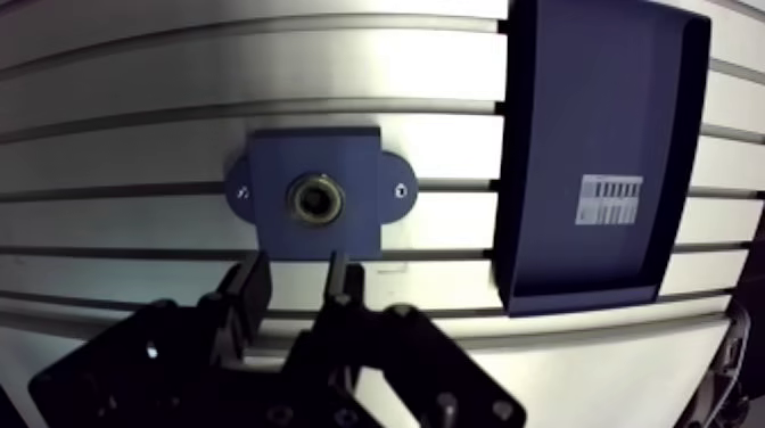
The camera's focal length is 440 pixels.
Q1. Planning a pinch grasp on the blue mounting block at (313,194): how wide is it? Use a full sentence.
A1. The blue mounting block at (313,194) measures 0.077 meters across.

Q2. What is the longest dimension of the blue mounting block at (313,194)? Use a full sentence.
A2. The real-world length of the blue mounting block at (313,194) comes to approximately 0.118 meters.

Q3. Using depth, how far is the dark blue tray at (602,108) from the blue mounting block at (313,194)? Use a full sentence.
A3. The dark blue tray at (602,108) and the blue mounting block at (313,194) are 0.187 meters apart.

